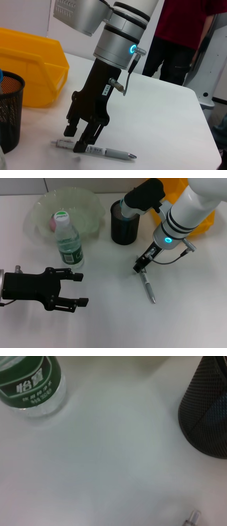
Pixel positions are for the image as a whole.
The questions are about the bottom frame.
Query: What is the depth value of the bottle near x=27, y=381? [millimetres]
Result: 172 mm
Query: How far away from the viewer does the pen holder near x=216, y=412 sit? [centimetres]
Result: 14.5 cm
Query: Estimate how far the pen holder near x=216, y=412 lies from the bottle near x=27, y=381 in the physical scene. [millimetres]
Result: 129 mm
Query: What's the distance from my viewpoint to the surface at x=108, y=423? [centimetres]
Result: 22.3 cm
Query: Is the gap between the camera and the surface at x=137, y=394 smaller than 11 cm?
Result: No
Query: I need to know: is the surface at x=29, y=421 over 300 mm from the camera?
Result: No
